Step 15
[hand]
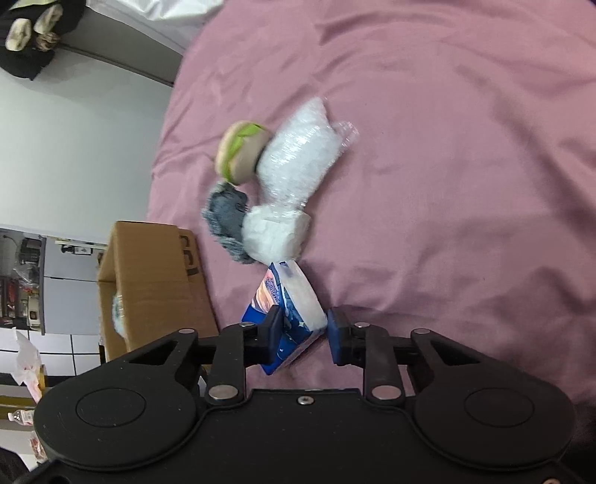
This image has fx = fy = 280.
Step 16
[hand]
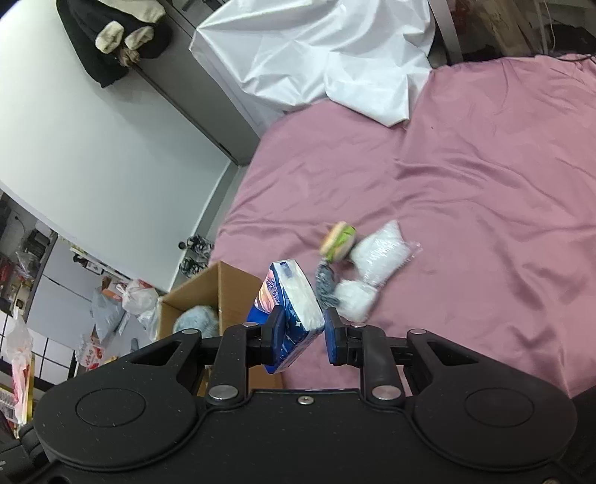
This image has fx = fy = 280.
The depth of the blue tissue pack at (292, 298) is fourteen centimetres.
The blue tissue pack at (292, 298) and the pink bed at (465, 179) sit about twenty-seven centimetres from each other.
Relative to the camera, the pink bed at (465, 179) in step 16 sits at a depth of twenty-nine centimetres.
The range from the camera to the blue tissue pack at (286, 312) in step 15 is fourteen centimetres.
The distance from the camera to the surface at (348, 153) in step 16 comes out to forty-four centimetres.
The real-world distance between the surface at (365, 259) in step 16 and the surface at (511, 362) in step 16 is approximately nineteen centimetres.
